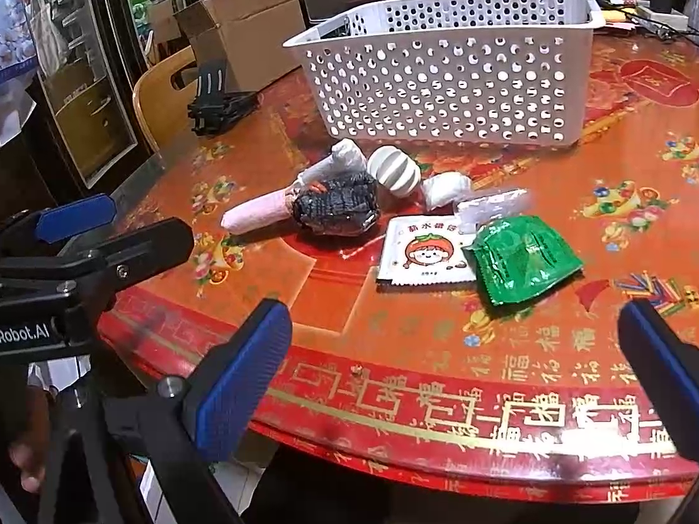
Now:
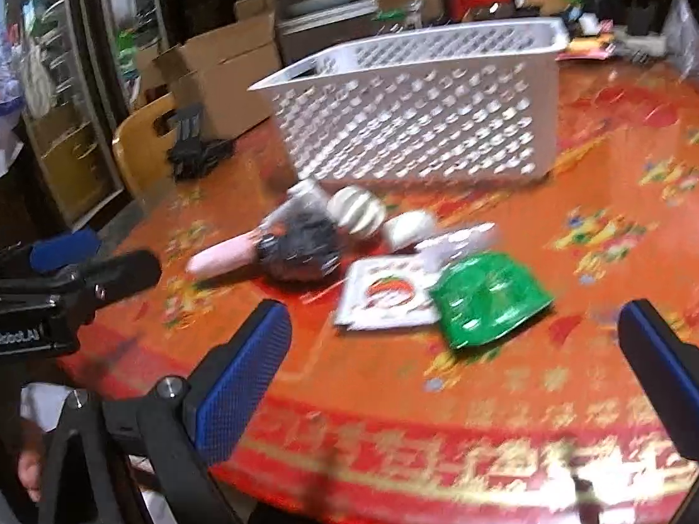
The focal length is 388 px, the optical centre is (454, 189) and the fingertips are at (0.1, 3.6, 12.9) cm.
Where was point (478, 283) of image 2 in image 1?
[514, 245]
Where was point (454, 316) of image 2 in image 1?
[494, 275]
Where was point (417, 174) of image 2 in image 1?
[451, 134]
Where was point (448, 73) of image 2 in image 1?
[486, 41]
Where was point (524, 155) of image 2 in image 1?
[555, 124]
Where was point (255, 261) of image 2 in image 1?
[293, 216]
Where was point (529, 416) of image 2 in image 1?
[559, 372]
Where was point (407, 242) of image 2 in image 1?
[444, 202]
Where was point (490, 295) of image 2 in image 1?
[525, 257]
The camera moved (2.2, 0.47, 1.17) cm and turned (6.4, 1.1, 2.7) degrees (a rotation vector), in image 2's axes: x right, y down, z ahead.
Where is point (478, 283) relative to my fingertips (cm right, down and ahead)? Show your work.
Same point in image 1: (514, 245)
Lens distortion: small
Without the rotation = (514, 245) rotated by (-6.4, -1.1, -2.7) degrees = (511, 287)
Disparity in x = 511 - 478 = 33 px
Pixels from centre = 511 - 454 = 57 px
Depth = (focal length × move right - pixels from centre × move ahead) / disparity = (388 × 2.2 - 57 × 1.17) / 33 = (853.6 - 66.69) / 33 = 786.91 / 33 = 23.8 cm
Right of the camera = (x - centre x) × depth / focal length = (478 - 454) × 23.8 / 388 = 1.5 cm
Down from the camera = (y - centre y) × depth / focal length = (283 - 189) × 23.8 / 388 = 5.8 cm
From the fingertips = (right, down, depth) - fingertips = (1.5, 5.8, 23.8) - (0.1, 3.6, 12.9) = (1.4, 2.2, 10.9) cm
Between the fingers? no
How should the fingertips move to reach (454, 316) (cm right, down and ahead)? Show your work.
Same point in image 1: (494, 275)
Lens distortion: small
Without the rotation = (494, 275) rotated by (-6.4, -1.1, -2.7) degrees = (493, 320)
Disparity in x = 493 - 454 = 39 px
Pixels from centre = 493 - 454 = 39 px
Depth = (focal length × move right - pixels from centre × move ahead) / disparity = (388 × 2.2 - 39 × 1.17) / 39 = (853.6 - 45.63) / 39 = 807.97 / 39 = 20.7 cm
Right of the camera ≈ 0.0 cm
Down from the camera ≈ 7.1 cm
From the fingertips = (right, down, depth) - fingertips = (0.0, 7.1, 20.7) - (0.1, 3.6, 12.9) = (-0.1, 3.5, 7.8) cm
Between the fingers? no
